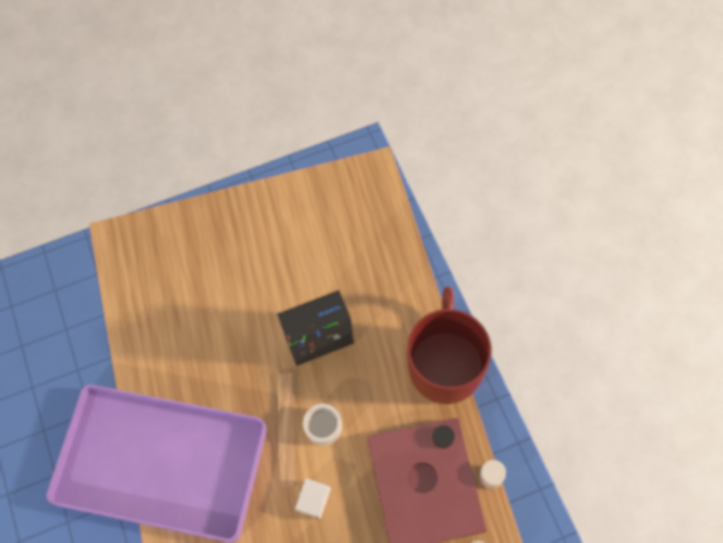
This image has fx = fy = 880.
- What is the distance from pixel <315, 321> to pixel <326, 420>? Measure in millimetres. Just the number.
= 101
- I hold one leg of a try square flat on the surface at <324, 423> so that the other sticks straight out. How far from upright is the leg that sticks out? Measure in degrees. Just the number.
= 0
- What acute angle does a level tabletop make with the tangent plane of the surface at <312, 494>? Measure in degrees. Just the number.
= 0
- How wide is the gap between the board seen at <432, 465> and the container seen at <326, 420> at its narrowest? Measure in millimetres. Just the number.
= 25
